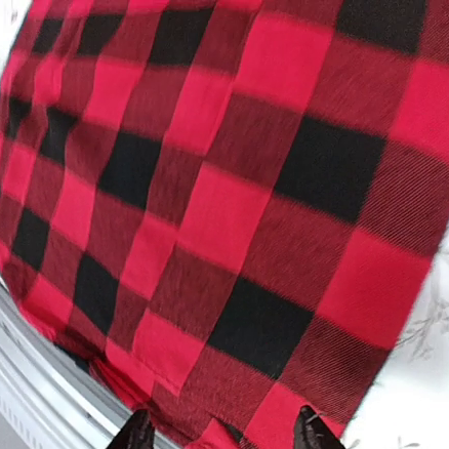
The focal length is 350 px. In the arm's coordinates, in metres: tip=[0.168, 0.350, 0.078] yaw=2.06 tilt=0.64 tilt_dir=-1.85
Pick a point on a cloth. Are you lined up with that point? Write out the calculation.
Cloth: at (217, 185)
Spot straight below the gripper: (286, 359)
Gap right in the picture ≈ -0.033 m
Gap up in the picture ≈ 0.080 m
Picture right, in the arm's axes = (cos(yaw), sin(yaw)) = (cos(2.06), sin(2.06)) = (-0.470, 0.883)
Picture up, in the arm's axes = (-sin(yaw), cos(yaw)) = (-0.883, -0.470)
Move = gap right × picture right + gap up × picture up = -0.033 × (-0.470, 0.883) + 0.080 × (-0.883, -0.470) = (-0.055, -0.067) m
Goal = tip + move = (0.168, 0.350) + (-0.055, -0.067) = (0.113, 0.283) m
Distance to move = √((-0.055)² + (-0.067)²) = 0.087 m
Lined up (within 0.02 m)? 0.087 ≥ 0.02, so no
